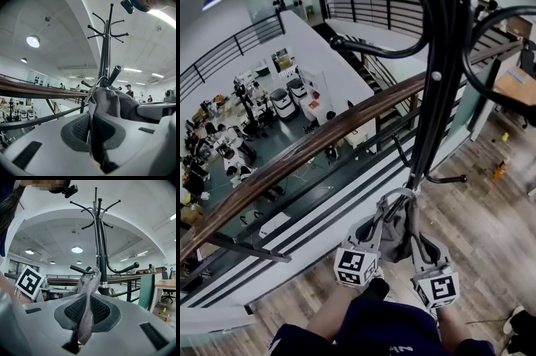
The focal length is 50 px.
Prompt: Could you figure out which of the short low hook at (115, 74) and pixel (89, 60) is farther away?
Response: The more distant is pixel (89, 60).

Prompt: What is the depth value of pixel (88, 52), in m?
Response: 2.69 m or so.

Prompt: Does the camera see pixel (125, 59) from a shorter distance than pixel (105, 48)? Yes or no?
Response: no

Prompt: what is distance of pixel (74, 106) to the camera
[m]
Response: 3.60 m, roughly.

Prompt: 0.15 m — is pixel (42, 87) closer than that to the camera? Yes or no?
Response: no

Prompt: pixel (99, 117) further than 0.2 m from cam
Yes or no?
Response: no

